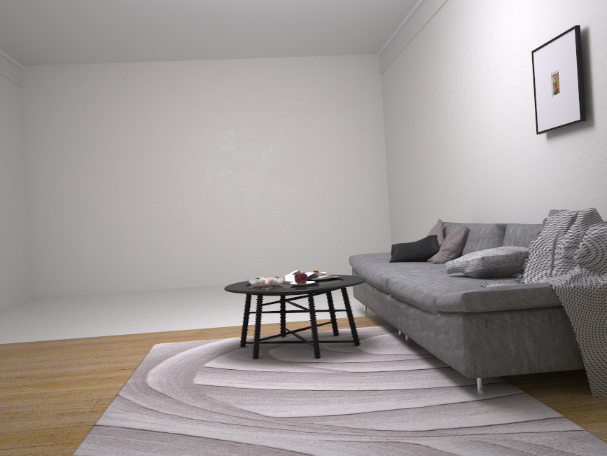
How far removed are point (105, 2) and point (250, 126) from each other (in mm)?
2959

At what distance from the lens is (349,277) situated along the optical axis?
4.29 metres

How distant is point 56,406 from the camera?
313 centimetres

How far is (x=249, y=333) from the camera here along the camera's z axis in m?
4.85

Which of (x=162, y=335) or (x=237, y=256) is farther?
(x=237, y=256)

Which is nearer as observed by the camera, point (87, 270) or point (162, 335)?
point (162, 335)

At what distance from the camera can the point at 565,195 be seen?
405cm

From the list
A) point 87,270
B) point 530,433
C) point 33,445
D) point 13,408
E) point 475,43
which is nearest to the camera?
point 530,433

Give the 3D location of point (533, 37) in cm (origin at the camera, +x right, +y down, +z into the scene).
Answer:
(162, -134, 434)

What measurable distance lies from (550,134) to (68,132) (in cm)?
670

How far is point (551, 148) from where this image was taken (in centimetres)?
419

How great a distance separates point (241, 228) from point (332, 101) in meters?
2.26

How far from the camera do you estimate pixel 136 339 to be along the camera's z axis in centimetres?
487

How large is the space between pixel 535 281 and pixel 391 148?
235 inches

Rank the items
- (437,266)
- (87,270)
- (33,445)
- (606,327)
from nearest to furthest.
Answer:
(33,445)
(606,327)
(437,266)
(87,270)

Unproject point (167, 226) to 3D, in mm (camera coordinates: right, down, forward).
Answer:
(-1920, -21, 8785)

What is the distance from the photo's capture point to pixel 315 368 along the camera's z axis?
11.6ft

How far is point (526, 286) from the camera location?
2797 mm

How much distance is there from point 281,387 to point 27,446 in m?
1.19

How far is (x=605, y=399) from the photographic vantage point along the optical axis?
2707 mm

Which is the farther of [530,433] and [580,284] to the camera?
[580,284]

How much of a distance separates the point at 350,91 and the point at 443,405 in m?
6.85

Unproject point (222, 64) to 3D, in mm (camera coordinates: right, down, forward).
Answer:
(-1152, -2342, 8825)
